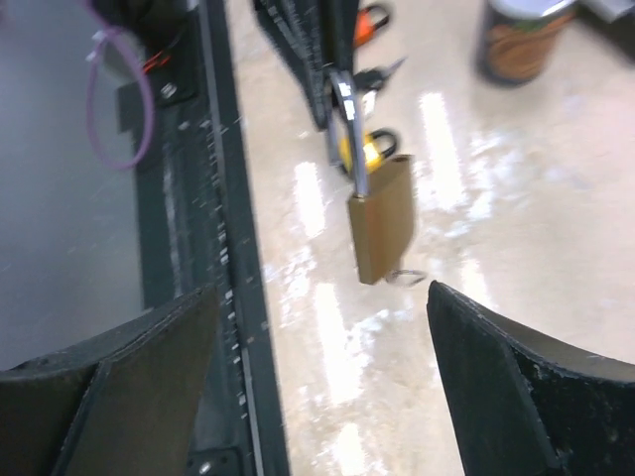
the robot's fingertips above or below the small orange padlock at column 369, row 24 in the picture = below
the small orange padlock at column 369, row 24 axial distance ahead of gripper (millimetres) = 380
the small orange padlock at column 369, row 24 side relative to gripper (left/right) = right
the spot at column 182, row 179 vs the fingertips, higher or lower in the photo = higher
